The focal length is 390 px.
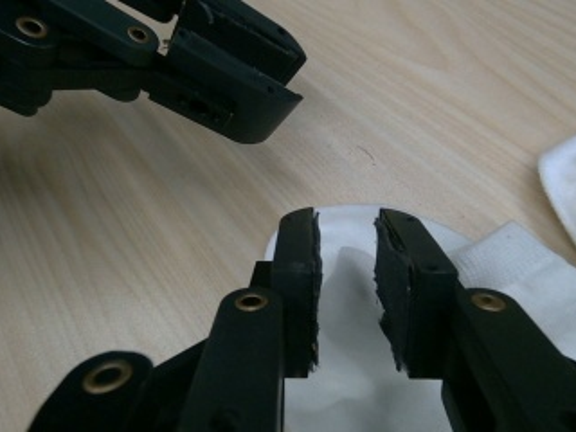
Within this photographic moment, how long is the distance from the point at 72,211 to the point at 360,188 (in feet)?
0.39

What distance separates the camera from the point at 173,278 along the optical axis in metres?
0.15

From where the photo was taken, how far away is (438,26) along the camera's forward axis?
18.7 centimetres

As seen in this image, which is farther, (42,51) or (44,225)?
(44,225)

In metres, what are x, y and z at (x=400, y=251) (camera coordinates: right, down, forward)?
(0.022, 0.007, 0.076)

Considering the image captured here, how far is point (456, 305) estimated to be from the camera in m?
0.07

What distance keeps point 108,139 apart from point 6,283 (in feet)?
0.23

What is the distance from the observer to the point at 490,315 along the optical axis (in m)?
0.06

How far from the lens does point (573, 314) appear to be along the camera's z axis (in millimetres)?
105

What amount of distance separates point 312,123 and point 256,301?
0.385ft

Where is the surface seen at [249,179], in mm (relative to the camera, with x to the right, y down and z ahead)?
(-16, -15, 164)

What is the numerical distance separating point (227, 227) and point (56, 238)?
0.232 feet

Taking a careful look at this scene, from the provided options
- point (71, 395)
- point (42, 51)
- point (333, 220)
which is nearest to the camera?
point (71, 395)

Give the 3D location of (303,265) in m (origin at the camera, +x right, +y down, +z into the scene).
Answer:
(0.003, 0.009, 0.072)

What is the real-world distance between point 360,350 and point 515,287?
0.164 ft

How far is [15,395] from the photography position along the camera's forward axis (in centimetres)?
13.9

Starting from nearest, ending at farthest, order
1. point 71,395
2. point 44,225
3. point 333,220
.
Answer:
1. point 71,395
2. point 333,220
3. point 44,225

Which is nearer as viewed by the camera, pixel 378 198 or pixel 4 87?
pixel 4 87

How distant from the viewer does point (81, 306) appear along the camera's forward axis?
149 mm

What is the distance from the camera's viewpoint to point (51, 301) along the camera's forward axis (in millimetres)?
152

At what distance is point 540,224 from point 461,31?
10.3 cm

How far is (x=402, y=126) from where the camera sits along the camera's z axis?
0.539 feet
